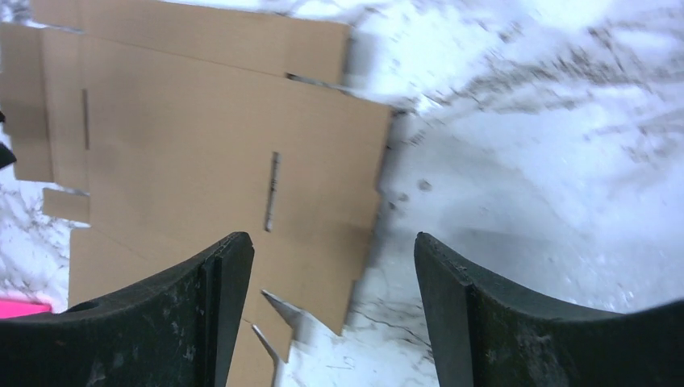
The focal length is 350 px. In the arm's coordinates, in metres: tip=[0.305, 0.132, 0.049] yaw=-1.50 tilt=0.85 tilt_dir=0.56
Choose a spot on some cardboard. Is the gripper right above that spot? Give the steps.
Cardboard: pixel (195, 108)
Going straight down, the gripper lands at: (369, 222)
Gap right in the image ≈ -0.122 m
Gap up in the image ≈ 0.065 m
Image right, in the arm's axes = (cos(yaw), sin(yaw)) = (cos(-1.50), sin(-1.50)) = (0.071, -0.997)
Image up, in the arm's axes = (-sin(yaw), cos(yaw)) = (0.997, 0.071)
Move = gap right × image right + gap up × image up = -0.122 × (0.071, -0.997) + 0.065 × (0.997, 0.071) = (0.056, 0.126) m
Goal = tip + move = (0.305, 0.132) + (0.056, 0.126) = (0.361, 0.258) m
Length of the move = √(0.056² + 0.126²) = 0.138 m
Lined up (within 0.02 m)? 0.138 ≥ 0.02, so no
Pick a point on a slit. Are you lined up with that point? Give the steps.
Slit: pixel (277, 155)
Going straight down, the gripper lands at: (369, 222)
Gap right in the image ≈ -0.058 m
Gap up in the image ≈ 0.034 m
Image right, in the arm's axes = (cos(yaw), sin(yaw)) = (cos(-1.50), sin(-1.50)) = (0.071, -0.997)
Image up, in the arm's axes = (-sin(yaw), cos(yaw)) = (0.997, 0.071)
Move = gap right × image right + gap up × image up = -0.058 × (0.071, -0.997) + 0.034 × (0.997, 0.071) = (0.030, 0.060) m
Goal = tip + move = (0.305, 0.132) + (0.030, 0.060) = (0.335, 0.192) m
Length of the move = √(0.030² + 0.060²) = 0.067 m
Lined up (within 0.02 m)? 0.067 ≥ 0.02, so no
